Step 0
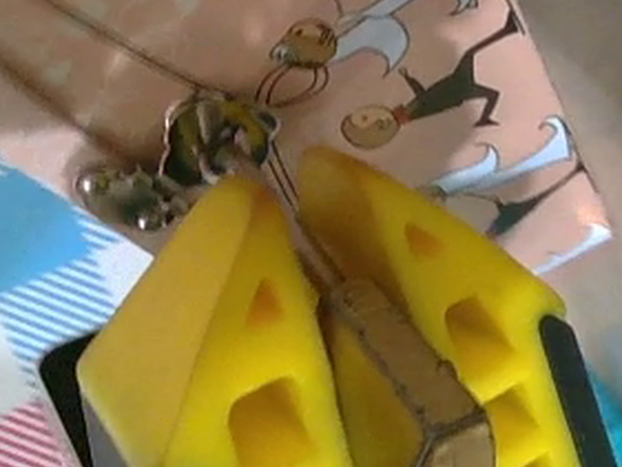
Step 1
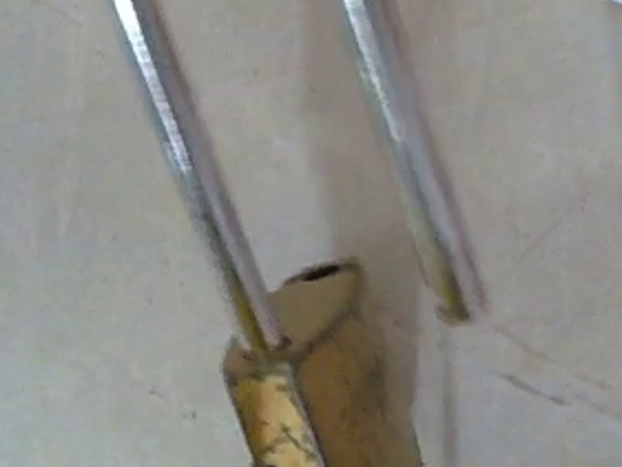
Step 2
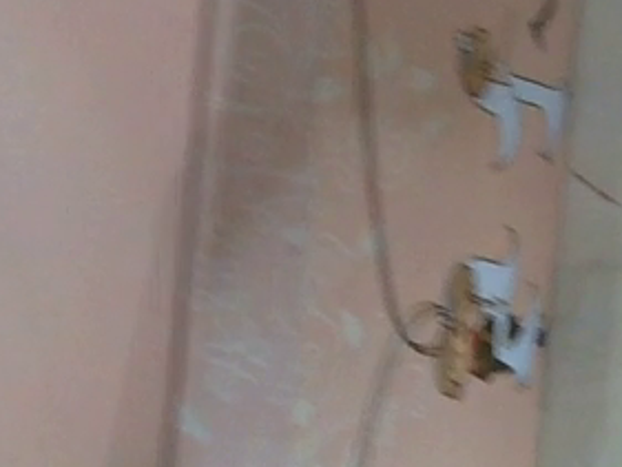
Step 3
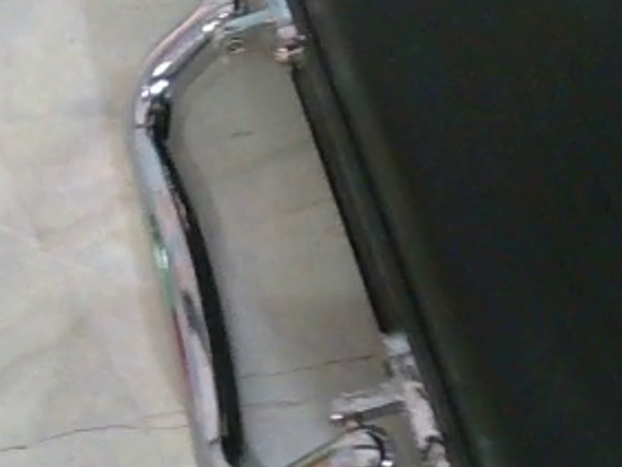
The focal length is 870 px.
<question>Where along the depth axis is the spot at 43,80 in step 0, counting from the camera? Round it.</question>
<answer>0.13 metres.</answer>
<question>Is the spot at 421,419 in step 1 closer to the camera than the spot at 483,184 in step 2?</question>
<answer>Yes.</answer>
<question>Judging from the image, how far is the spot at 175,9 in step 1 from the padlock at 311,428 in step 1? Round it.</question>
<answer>0.06 metres.</answer>
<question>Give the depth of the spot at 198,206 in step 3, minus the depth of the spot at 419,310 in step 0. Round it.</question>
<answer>0.08 metres.</answer>
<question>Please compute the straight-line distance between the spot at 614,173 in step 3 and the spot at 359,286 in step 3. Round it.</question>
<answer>0.07 metres.</answer>
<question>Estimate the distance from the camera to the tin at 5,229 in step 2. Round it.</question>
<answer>0.12 metres.</answer>
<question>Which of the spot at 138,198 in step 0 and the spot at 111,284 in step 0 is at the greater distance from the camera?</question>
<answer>The spot at 111,284 in step 0.</answer>
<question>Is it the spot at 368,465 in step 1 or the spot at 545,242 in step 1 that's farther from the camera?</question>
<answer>The spot at 545,242 in step 1.</answer>
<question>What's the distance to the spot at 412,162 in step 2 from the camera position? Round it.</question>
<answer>0.13 metres.</answer>
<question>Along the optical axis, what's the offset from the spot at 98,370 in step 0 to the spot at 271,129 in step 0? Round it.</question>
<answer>0.04 metres.</answer>
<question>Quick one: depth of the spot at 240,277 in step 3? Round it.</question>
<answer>0.18 metres.</answer>
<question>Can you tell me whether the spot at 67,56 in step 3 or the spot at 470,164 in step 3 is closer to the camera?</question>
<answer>The spot at 470,164 in step 3.</answer>
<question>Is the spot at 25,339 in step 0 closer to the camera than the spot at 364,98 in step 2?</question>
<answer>No.</answer>
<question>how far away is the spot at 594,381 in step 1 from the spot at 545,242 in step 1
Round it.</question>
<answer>0.02 metres.</answer>
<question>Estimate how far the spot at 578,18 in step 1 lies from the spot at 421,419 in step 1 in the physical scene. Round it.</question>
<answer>0.06 metres.</answer>
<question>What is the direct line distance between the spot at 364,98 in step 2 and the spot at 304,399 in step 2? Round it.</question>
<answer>0.04 metres.</answer>
